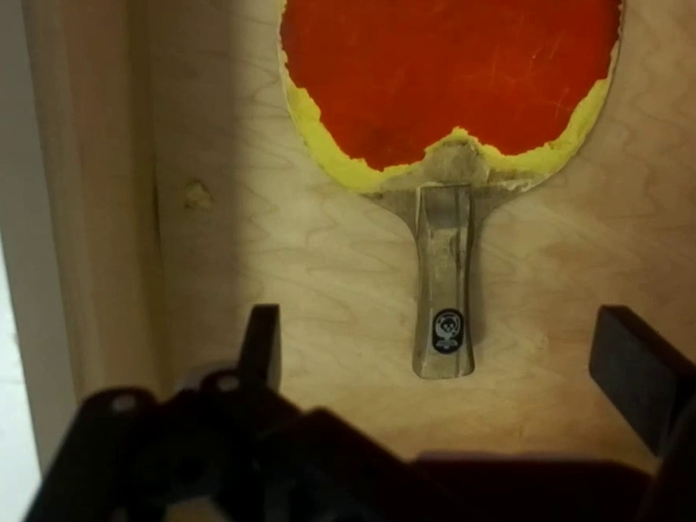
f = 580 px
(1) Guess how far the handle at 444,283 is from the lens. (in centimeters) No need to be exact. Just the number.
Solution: 29
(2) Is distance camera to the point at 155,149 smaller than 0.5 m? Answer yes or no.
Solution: yes
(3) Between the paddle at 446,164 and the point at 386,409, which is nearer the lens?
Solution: paddle at 446,164
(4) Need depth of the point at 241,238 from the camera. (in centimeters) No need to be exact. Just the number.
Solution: 29
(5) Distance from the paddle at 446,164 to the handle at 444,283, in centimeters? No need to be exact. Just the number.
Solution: 6
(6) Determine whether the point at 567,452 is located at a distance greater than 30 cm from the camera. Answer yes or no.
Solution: yes
